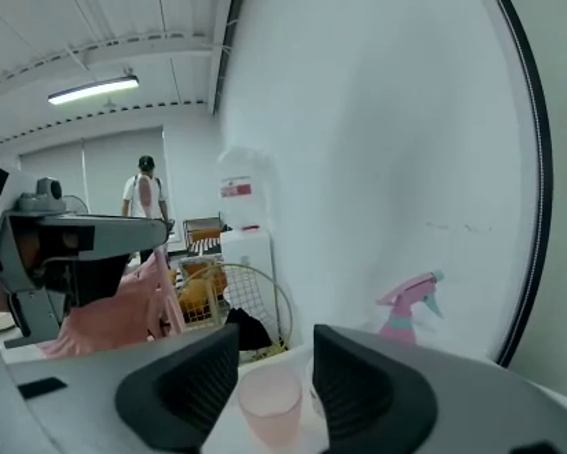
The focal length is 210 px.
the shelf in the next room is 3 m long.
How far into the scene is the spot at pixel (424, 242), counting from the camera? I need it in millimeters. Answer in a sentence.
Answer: That's 333 mm.
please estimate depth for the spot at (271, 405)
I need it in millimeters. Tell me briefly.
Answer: Close to 202 mm.
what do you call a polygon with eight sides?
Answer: an octagon
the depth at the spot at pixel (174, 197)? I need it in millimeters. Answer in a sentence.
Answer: Its depth is about 3532 mm.
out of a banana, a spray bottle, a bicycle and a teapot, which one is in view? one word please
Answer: spray
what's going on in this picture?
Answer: a gripper with two black fingers is over a pale surface with a translucent cup and a spray bottle, while a person in a cap stands in the background of a white room.
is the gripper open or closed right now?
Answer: the gripper is open, with a gap between its two black fingers.
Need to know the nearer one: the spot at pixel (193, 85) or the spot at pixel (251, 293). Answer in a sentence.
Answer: The spot at pixel (251, 293) is the nearer one.
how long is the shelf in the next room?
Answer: the shelf in the next room is 3 m long.
